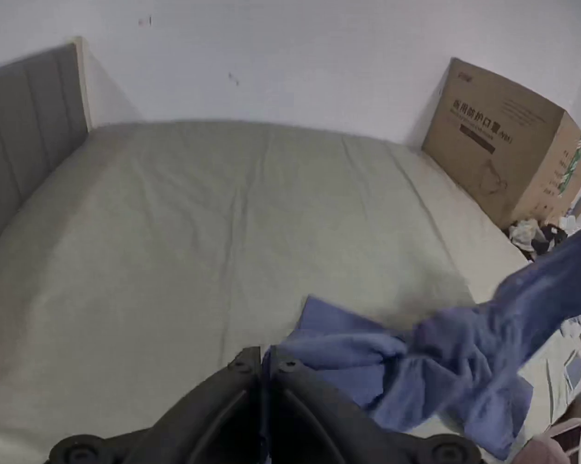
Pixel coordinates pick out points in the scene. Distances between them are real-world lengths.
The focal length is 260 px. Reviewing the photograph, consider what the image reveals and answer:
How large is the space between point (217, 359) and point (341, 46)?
105.5 centimetres

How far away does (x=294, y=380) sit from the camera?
0.266ft

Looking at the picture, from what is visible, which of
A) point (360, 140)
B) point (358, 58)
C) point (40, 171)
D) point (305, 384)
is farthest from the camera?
point (360, 140)

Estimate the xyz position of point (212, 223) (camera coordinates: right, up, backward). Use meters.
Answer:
(-0.151, 0.017, -0.496)

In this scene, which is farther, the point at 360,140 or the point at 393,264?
the point at 360,140

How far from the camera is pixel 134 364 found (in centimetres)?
27.2

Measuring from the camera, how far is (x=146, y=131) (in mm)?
798

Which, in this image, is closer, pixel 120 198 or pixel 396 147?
pixel 120 198

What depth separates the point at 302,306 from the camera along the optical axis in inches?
15.57

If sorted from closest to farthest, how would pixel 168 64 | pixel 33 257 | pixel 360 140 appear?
pixel 33 257, pixel 168 64, pixel 360 140

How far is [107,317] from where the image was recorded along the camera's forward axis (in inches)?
12.12

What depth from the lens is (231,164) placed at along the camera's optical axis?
0.684m

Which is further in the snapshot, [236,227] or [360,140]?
[360,140]

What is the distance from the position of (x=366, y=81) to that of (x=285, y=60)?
34.2cm

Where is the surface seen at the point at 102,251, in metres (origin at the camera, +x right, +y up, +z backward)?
(-0.335, -0.033, -0.391)

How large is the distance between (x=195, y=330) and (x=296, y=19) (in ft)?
3.262

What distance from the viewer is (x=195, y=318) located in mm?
343

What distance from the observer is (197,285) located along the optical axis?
385mm

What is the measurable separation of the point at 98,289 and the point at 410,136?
51.99 inches

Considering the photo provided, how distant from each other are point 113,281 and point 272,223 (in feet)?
1.039

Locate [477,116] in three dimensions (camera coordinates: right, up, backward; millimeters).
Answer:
(764, 466, -832)

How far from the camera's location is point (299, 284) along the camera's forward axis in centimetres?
42.5

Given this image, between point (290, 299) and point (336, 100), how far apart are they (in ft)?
2.898
